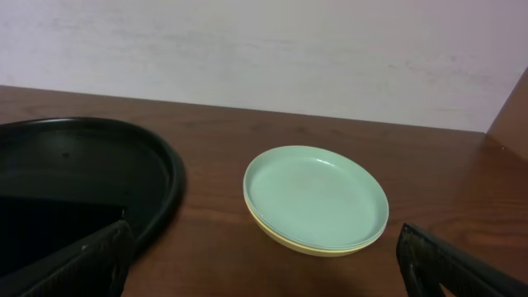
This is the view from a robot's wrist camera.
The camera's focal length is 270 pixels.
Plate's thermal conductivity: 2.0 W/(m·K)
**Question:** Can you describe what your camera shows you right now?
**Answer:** I see a brown tabletop with a pale green plate on it and part of a large black object with a rounded rim at the left. A plain pale wall is behind the table. Dark gripper fingers show at the two lower corners of the view.

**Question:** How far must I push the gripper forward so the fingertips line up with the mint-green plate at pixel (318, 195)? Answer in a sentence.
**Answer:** Counting only the direction the gripper points, the mint-green plate at pixel (318, 195) is ahead of the jaw tips by 237 millimeters.

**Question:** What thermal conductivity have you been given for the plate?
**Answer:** The plate's thermal conductivity is given as 2.0 W/(m·K).

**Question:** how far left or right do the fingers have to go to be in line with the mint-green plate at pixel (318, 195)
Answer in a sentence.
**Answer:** For the fingers to line up with the mint-green plate at pixel (318, 195), the hand should shift 76 millimeters to the right.

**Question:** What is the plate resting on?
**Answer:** The plate is resting on a brown wooden-looking table.

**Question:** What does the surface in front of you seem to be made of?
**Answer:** It seems to be made of wood, or something finished to look like wood.

